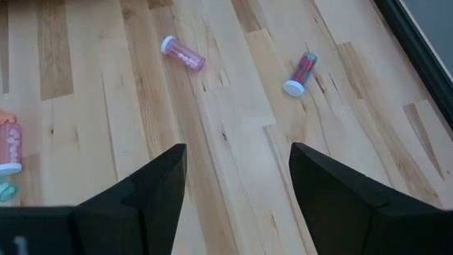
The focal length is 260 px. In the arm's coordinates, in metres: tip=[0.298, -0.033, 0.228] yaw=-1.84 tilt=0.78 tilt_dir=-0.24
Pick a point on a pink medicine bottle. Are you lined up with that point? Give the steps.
Pink medicine bottle: pixel (295, 84)
Going straight down, the gripper lands at: (229, 201)
Gap right in the picture ~ 0.091 m
Gap up in the picture ~ 0.145 m
Picture right, in the arm's axes = (cos(yaw), sin(yaw)) = (cos(-1.84), sin(-1.84)) = (-0.266, -0.964)
Picture up, in the arm's axes = (-sin(yaw), cos(yaw)) = (0.964, -0.266)
Move = gap right * picture right + gap up * picture up = 0.091 * (-0.266, -0.964) + 0.145 * (0.964, -0.266) = (0.116, -0.126) m
Goal = tip + move = (0.298, -0.033) + (0.116, -0.126) = (0.414, -0.159) m
Length of the move = sqrt(0.116**2 + (-0.126)**2) = 0.171 m
Lined up (within 0.02 m)? 0.171 >= 0.02, so no
